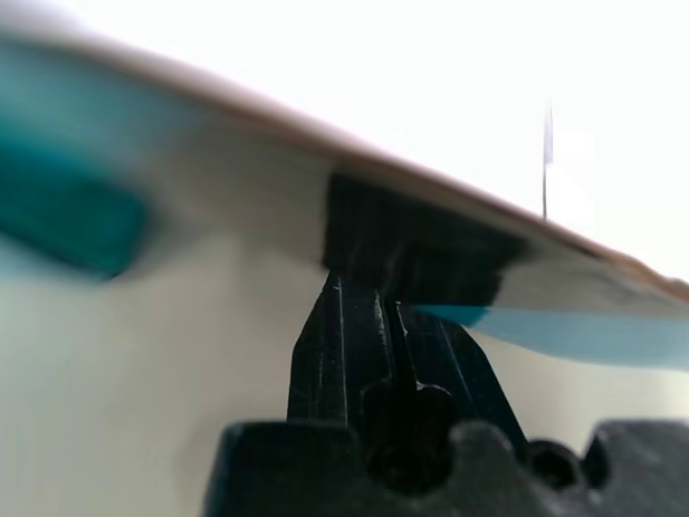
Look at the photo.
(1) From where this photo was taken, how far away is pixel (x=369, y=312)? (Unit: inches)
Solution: Somewhere near 3 in.
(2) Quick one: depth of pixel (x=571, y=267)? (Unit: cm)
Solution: Around 8 cm.
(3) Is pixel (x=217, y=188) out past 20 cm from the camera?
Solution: No
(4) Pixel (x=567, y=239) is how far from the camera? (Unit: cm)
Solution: Roughly 7 cm.
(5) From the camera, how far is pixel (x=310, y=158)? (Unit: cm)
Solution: That's 7 cm.
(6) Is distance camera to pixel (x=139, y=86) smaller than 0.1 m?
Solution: Yes
